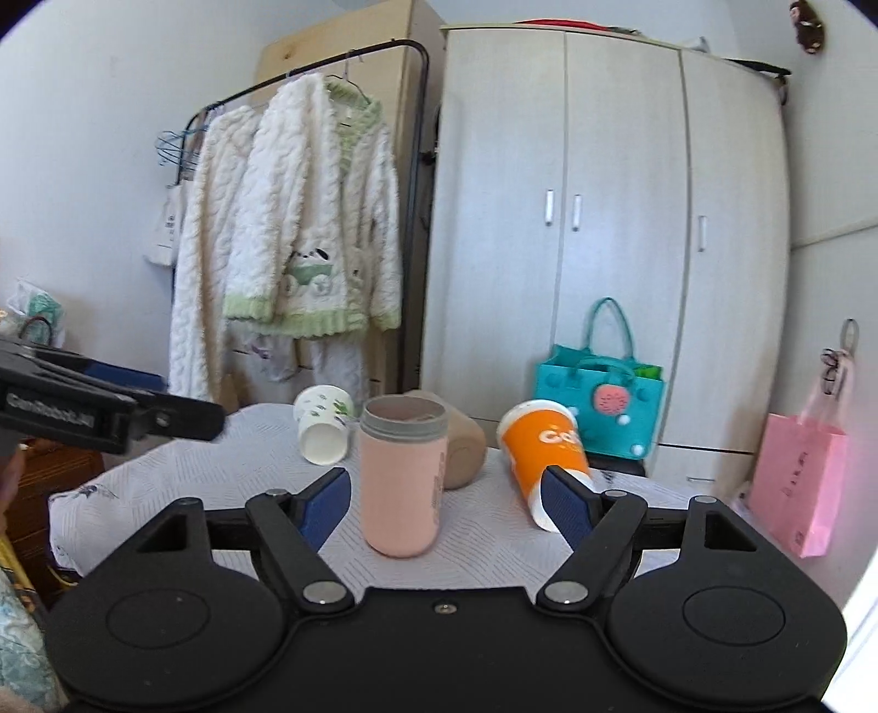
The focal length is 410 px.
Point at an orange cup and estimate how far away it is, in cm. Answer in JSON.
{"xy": [538, 434], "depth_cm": 38.3}
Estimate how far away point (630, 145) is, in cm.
87.5
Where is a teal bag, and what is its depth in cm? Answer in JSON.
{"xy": [614, 397], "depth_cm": 82.1}
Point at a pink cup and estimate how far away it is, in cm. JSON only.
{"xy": [404, 431], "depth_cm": 25.3}
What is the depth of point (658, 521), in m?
0.081
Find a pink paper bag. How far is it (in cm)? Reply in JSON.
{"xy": [791, 444], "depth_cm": 67.0}
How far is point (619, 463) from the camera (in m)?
0.869
